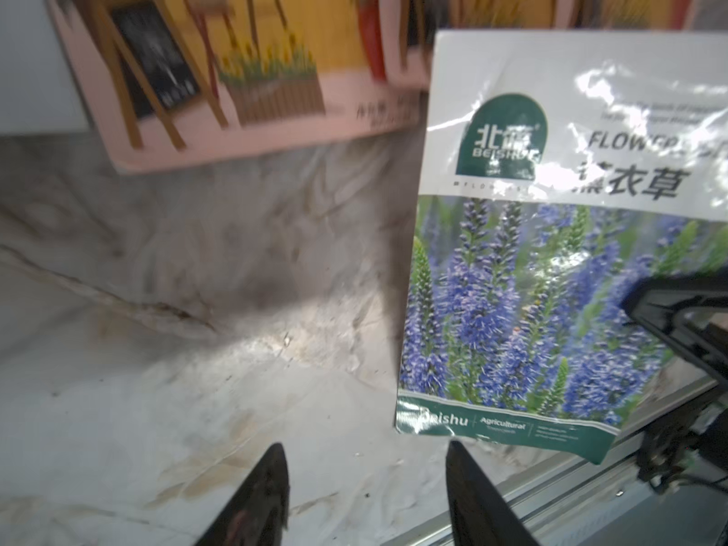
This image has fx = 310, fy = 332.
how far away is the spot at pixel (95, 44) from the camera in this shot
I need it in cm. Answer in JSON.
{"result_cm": 8.2}
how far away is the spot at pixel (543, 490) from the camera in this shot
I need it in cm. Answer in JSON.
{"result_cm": 25.0}
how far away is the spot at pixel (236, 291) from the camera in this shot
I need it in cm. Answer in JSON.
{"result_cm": 11.4}
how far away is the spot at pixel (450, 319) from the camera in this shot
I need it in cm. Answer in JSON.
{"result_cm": 12.5}
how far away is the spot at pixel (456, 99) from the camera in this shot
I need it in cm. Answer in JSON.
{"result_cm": 8.9}
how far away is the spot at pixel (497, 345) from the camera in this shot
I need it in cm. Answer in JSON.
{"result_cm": 12.8}
